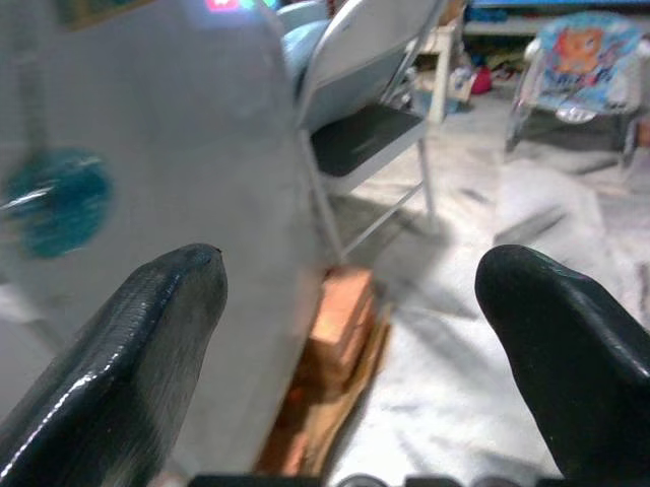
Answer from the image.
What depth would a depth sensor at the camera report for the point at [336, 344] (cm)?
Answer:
77.3
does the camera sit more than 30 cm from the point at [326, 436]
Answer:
Yes
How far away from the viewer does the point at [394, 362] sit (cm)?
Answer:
94.5
